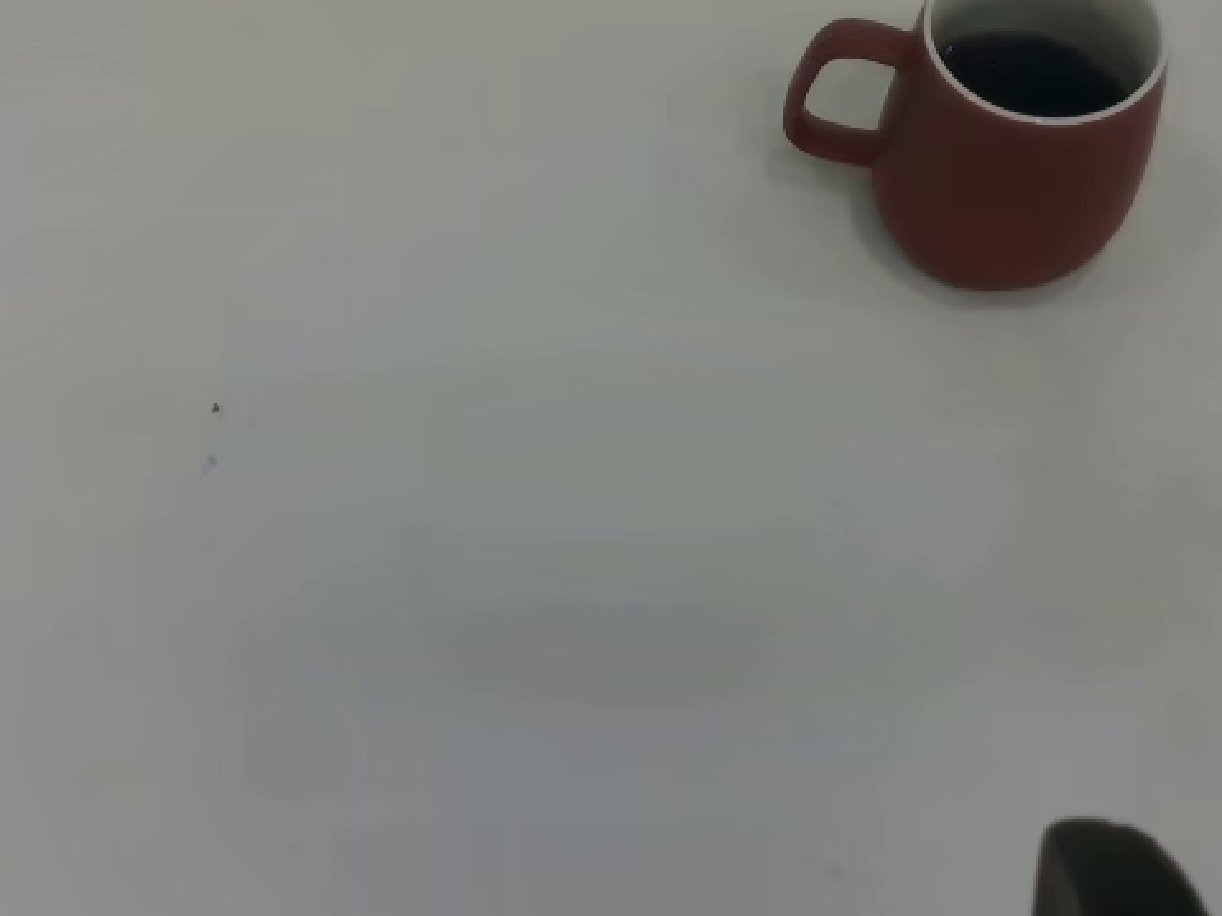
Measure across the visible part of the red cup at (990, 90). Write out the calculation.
True size ~ 10.1 cm
Opposite edges: (917, 17), (1121, 221)
Size in pixels = sqrt((1121 - 917)**2 + (221 - 17)**2) = 288 px
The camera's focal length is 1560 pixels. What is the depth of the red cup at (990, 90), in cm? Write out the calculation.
Depth = focal length * true size / size in pixels = 1560 * 10.1 / 288 = 54.7 cm
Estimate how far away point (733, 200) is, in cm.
58.8
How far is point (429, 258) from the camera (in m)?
0.578
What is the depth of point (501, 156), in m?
0.598
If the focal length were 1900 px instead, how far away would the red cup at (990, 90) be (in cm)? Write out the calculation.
Depth = focal length * true size / size in pixels = 1900 * 10.1 / 288 = 66.6 cm
